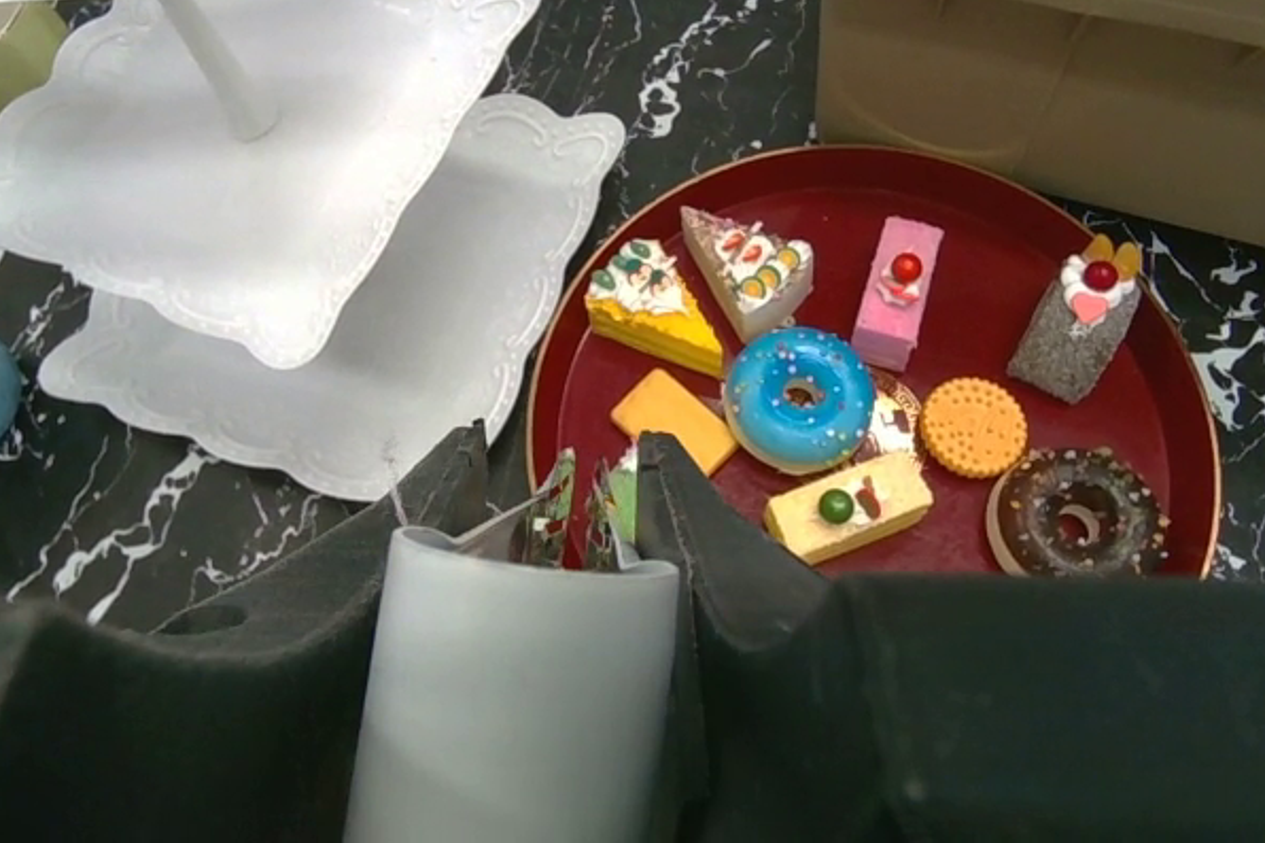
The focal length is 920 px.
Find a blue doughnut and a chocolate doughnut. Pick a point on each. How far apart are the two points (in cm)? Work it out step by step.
Blue doughnut: at (801, 438), depth ≈ 40.4 cm
Chocolate doughnut: at (1064, 483), depth ≈ 38.3 cm
Gap in the image plane ≈ 10.7 cm
Depth gap = 40.4 − 38.3 = 2.1 cm
Distance = √(gap in the image plane² + depth gap²) = √(10.7² + 2.1²) = 10.9 cm
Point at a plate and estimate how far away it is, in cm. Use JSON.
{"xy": [338, 419], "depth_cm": 46.8}
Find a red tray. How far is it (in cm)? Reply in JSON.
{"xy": [820, 194], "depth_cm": 49.4}
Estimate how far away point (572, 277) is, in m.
0.49
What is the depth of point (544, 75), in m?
0.56
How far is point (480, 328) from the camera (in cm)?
47.5
